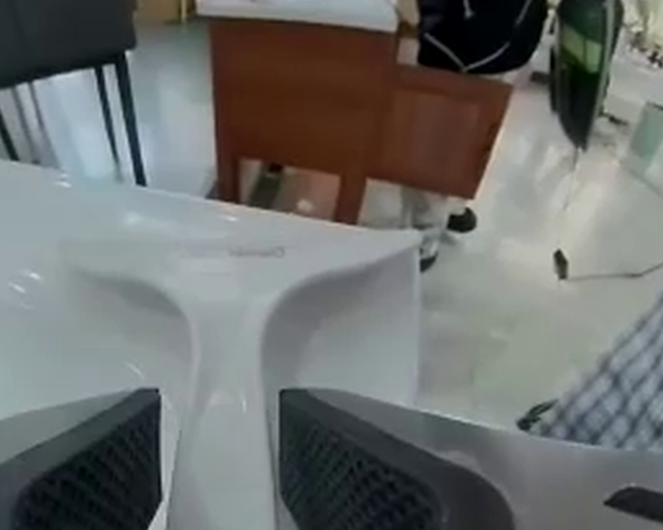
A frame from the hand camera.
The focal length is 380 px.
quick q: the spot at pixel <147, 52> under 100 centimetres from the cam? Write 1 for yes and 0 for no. 0
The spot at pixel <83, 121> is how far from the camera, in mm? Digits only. 1413
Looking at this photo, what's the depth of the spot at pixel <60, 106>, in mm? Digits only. 1463
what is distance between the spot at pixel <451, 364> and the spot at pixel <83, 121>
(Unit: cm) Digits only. 171.8
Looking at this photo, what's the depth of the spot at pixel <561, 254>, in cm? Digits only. 136.2
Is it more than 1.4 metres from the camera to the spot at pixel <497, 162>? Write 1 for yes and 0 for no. 1
